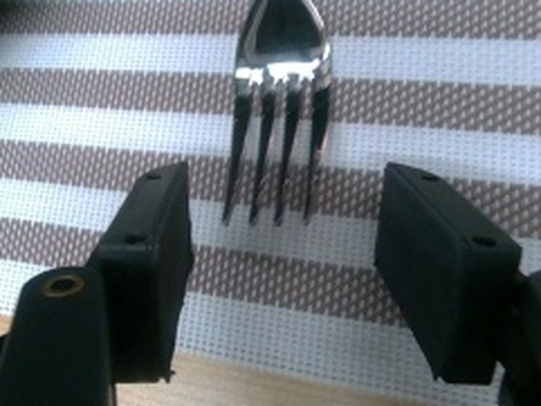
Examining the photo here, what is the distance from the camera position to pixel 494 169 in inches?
4.39

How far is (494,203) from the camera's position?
0.362 ft

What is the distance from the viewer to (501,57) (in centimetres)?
11.5

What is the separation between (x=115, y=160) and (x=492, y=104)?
9.5 centimetres

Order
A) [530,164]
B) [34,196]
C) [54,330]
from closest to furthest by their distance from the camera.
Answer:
[54,330] < [530,164] < [34,196]

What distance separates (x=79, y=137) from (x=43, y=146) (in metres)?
0.01

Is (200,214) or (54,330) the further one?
(200,214)

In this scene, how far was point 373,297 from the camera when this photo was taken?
112 millimetres

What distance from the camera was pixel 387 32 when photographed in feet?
0.40

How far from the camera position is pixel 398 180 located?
8.9 cm

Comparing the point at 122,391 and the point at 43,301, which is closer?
the point at 43,301

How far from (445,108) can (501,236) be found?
2.05 inches

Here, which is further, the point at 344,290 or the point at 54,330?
the point at 344,290

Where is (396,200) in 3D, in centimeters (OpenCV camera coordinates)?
(2.2, 0.0, 9.0)

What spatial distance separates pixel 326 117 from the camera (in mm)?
119

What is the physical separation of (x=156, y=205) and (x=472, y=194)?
7.1 centimetres

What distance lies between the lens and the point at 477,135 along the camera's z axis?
0.11 metres

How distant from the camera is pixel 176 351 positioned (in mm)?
119

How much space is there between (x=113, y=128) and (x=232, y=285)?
5.5 cm

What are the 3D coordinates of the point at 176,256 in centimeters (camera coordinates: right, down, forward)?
(-1.7, 1.0, 8.6)

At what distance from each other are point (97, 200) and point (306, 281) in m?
0.06

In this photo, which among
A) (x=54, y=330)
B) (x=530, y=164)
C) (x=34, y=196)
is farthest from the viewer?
(x=34, y=196)

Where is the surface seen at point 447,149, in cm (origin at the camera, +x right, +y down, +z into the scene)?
(4.0, -1.2, 11.4)
